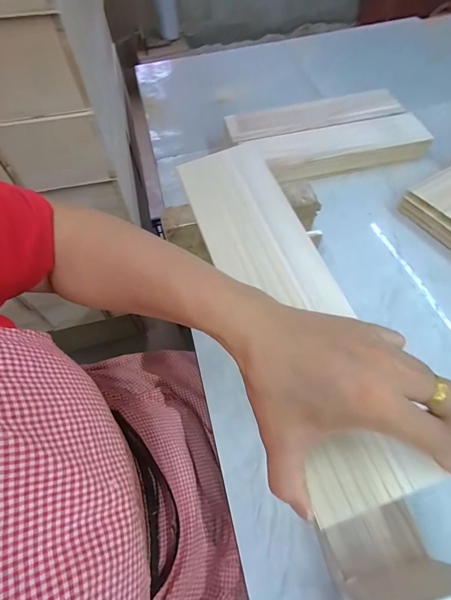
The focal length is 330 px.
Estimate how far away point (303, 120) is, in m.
0.632
